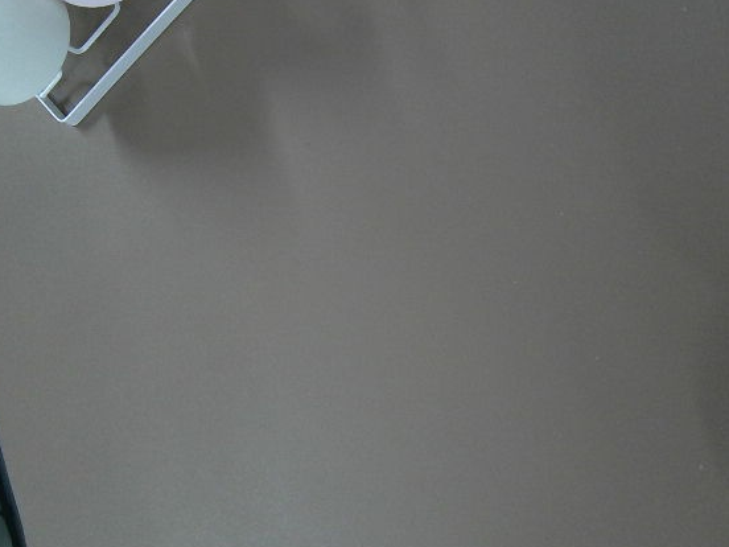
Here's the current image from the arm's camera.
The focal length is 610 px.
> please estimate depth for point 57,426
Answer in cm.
That's 44.3 centimeters.
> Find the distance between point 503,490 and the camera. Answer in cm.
I'd say 40.4 centimeters.
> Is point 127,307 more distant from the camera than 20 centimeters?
yes
